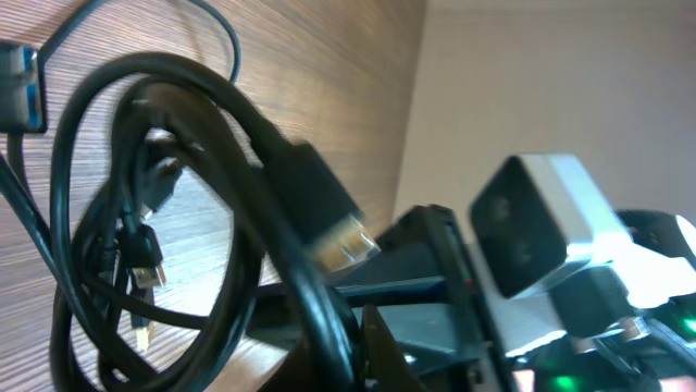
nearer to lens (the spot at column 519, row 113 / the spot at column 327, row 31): the spot at column 327, row 31
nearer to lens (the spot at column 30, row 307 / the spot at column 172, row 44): the spot at column 30, row 307
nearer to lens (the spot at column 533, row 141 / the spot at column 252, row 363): the spot at column 252, row 363
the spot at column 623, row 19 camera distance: 71.2cm
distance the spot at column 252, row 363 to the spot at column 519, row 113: 74.6cm
